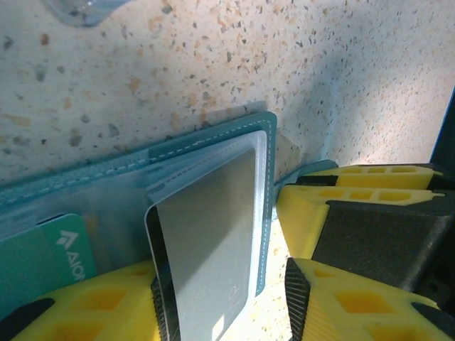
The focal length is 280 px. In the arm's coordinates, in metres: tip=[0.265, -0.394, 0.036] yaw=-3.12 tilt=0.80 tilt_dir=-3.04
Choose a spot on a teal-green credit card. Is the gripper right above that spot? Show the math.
Teal-green credit card: pixel (46, 258)
Spot straight below the gripper: (212, 258)
Gap right in the picture ≈ -0.046 m
Gap up in the picture ≈ 0.022 m
Picture right, in the arm's axes = (cos(yaw), sin(yaw)) = (cos(-3.12), sin(-3.12)) = (-1.000, -0.022)
Picture up, in the arm's axes = (-sin(yaw), cos(yaw)) = (0.022, -1.000)
Move = gap right × picture right + gap up × picture up = -0.046 × (-1.000, -0.022) + 0.022 × (0.022, -1.000) = (0.046, -0.021) m
New position = tip + move = (0.265, -0.394) + (0.046, -0.021) = (0.311, -0.415) m
Distance to move = √(0.046² + (-0.021)²) = 0.051 m
Lined up (within 0.02 m)? 0.051 ≥ 0.02, so no
